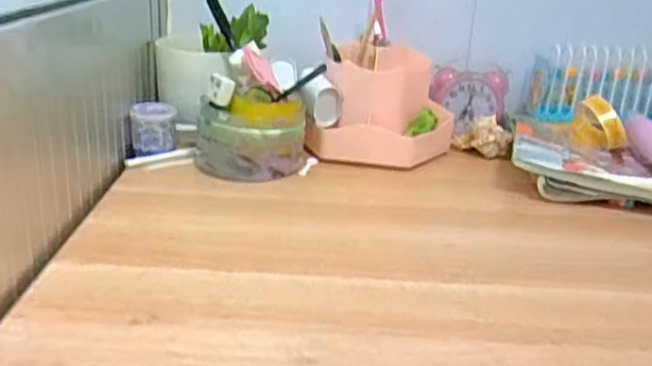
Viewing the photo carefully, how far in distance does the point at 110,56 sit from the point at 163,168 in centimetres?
16.7

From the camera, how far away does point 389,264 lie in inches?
21.31

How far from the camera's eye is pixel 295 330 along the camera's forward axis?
0.438 meters

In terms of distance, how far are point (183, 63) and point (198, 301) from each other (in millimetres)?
405

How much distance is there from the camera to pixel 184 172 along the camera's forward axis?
2.316 ft

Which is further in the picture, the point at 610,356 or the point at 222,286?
the point at 222,286

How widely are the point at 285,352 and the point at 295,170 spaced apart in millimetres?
325

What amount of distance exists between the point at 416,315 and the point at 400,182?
0.890 feet

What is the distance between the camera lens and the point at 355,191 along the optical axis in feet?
2.245

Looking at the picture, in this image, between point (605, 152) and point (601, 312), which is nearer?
point (601, 312)

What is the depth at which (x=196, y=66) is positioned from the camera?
0.783 meters

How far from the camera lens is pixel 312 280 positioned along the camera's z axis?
506 millimetres

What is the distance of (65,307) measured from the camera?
1.463ft

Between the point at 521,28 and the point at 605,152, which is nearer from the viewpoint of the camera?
the point at 605,152

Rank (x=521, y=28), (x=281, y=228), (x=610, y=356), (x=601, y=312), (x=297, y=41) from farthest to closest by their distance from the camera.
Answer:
(x=521, y=28) → (x=297, y=41) → (x=281, y=228) → (x=601, y=312) → (x=610, y=356)

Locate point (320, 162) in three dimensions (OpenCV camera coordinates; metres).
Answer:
(-0.006, -0.023, 0.760)

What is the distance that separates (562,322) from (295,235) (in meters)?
0.232

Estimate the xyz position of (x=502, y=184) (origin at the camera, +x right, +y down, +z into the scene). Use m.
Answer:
(0.193, 0.002, 0.724)

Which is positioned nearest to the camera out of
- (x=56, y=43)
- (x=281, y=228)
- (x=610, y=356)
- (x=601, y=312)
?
(x=610, y=356)

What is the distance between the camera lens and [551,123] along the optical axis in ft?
2.852

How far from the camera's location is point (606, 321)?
472 millimetres

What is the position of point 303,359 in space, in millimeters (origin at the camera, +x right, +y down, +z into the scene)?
(-14, 110, 411)

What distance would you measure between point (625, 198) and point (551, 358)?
30.7 centimetres
